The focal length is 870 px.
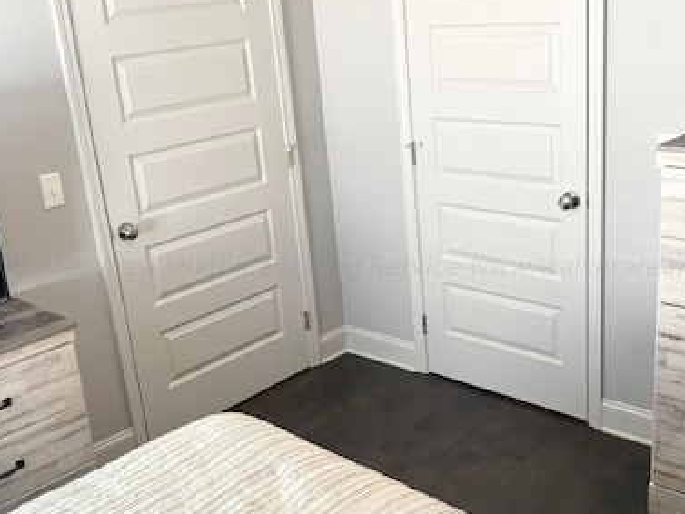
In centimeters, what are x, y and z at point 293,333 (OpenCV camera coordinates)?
(-23, 35, 404)

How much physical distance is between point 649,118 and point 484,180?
2.43ft

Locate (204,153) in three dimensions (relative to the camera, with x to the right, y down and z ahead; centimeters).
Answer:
(-56, -42, 354)

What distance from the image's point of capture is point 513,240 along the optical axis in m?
3.44

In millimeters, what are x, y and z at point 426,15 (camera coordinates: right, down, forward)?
(329, -949, 3422)

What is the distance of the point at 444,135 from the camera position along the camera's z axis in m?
3.53

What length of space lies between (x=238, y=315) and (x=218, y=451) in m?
1.73

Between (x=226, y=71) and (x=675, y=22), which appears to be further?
(x=226, y=71)

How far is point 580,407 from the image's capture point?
3.42 m

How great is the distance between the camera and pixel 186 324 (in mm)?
3622

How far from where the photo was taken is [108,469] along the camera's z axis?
2.08 metres

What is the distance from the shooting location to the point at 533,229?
336cm

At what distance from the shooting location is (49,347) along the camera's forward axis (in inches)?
103

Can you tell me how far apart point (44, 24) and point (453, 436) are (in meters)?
2.13

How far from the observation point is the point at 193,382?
367 cm

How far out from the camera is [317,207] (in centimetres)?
404

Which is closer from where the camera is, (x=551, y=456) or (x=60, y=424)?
(x=60, y=424)

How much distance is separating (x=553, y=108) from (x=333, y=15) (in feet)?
3.76

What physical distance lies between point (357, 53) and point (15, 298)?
173cm

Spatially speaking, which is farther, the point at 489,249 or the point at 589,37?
the point at 489,249

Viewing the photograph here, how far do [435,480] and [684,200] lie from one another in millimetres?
1364
